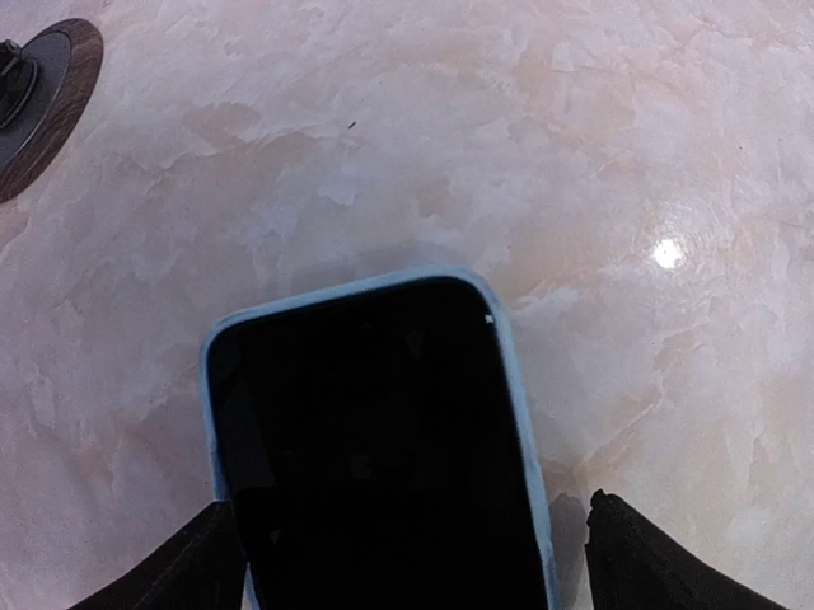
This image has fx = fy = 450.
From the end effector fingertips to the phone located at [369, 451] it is 0.8 in.
